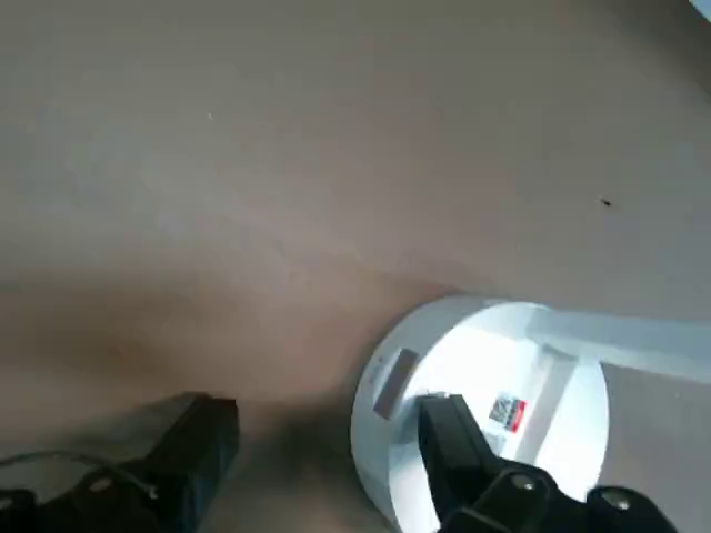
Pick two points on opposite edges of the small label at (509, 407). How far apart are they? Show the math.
Real size ≈ 1.4 cm
Endpoints: (501, 427), (514, 396)
Apparent size = √((514 − 501)² + (427 − 396)²) = 34 px
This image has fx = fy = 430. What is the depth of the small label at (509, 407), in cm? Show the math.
Depth = focal length × real size / apparent size = 430 × 1.4 / 34 = 17.7 cm
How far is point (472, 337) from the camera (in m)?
0.169
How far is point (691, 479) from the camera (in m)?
0.287
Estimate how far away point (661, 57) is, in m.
0.261
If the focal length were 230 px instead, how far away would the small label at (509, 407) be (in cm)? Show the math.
Depth = focal length × real size / apparent size = 230 × 1.4 / 34 = 9.5 cm
